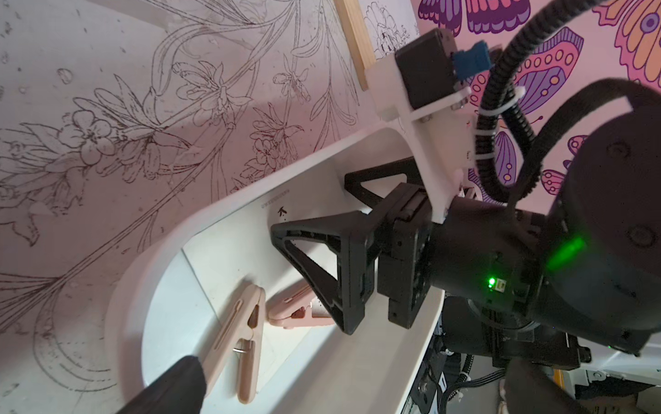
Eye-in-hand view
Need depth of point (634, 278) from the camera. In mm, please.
Depth: 84 mm.
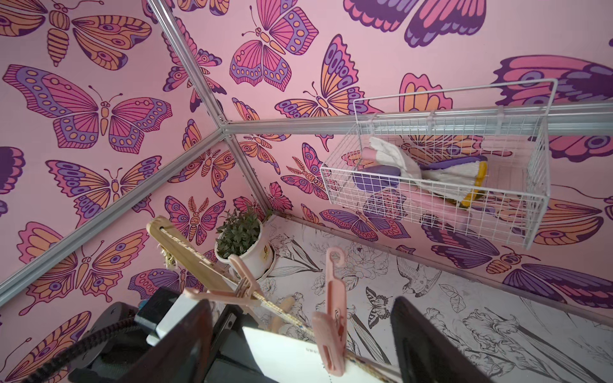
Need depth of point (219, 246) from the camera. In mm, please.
Depth: 684 mm.
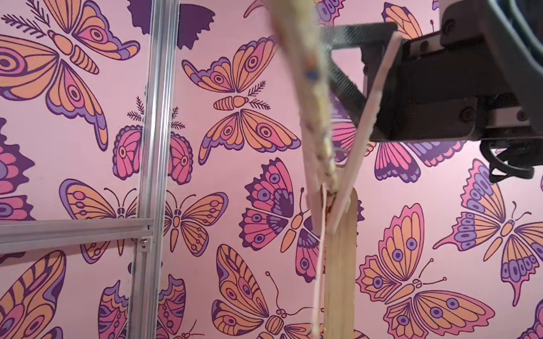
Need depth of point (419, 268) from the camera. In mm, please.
Depth: 507 mm.
